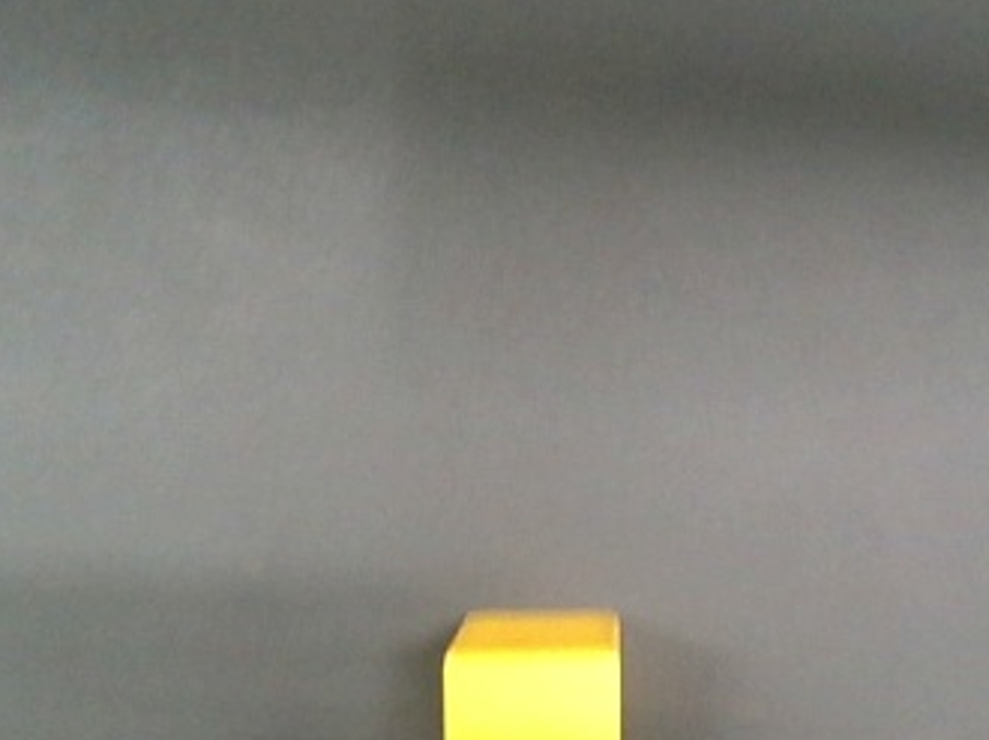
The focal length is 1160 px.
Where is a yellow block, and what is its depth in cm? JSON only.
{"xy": [528, 672], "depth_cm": 32.5}
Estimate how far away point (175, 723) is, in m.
0.371
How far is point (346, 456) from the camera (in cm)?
36.7
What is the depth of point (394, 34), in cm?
35.7
